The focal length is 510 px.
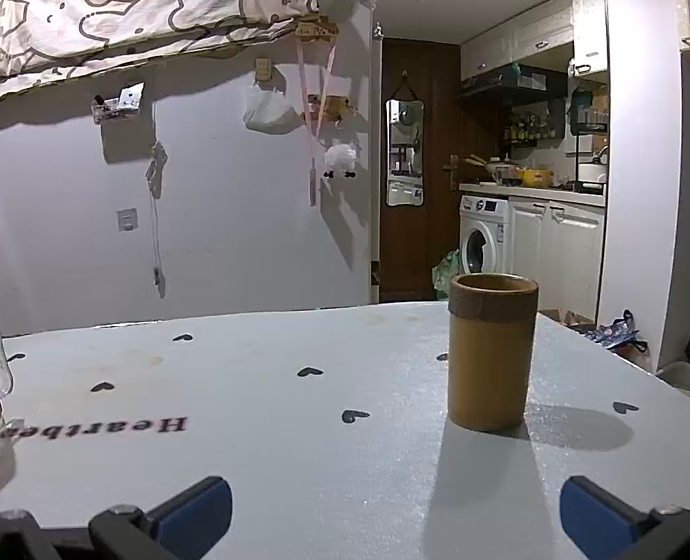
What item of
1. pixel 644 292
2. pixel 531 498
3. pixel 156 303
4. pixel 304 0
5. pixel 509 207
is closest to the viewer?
pixel 531 498

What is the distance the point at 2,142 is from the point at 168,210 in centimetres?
56.9

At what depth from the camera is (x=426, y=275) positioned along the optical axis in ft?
11.88

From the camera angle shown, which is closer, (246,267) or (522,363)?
(522,363)

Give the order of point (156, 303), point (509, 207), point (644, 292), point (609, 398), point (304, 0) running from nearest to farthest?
point (609, 398) → point (304, 0) → point (156, 303) → point (644, 292) → point (509, 207)

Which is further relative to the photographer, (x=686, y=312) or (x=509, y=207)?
(x=509, y=207)

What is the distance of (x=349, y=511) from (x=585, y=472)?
0.17m

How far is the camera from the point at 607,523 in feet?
0.29

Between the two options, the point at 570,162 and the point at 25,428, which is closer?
the point at 25,428

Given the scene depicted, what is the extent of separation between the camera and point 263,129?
1.29 meters

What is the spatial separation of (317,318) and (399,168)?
9.802ft

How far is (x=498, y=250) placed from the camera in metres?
2.87

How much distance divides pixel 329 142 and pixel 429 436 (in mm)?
1056

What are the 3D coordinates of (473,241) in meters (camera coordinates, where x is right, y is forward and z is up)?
(0.817, 3.189, 0.256)

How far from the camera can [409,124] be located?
11.528ft

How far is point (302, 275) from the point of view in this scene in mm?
1385

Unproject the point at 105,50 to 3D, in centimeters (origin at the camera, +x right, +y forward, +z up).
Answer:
(-64.1, 114.2, 62.4)

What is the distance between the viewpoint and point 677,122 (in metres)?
1.42

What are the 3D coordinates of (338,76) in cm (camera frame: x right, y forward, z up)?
(-2.7, 128.9, 54.8)

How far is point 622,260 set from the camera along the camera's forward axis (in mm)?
1787

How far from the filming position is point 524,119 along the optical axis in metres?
3.30

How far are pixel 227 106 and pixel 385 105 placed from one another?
2.43 metres

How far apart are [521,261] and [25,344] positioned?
8.016 ft
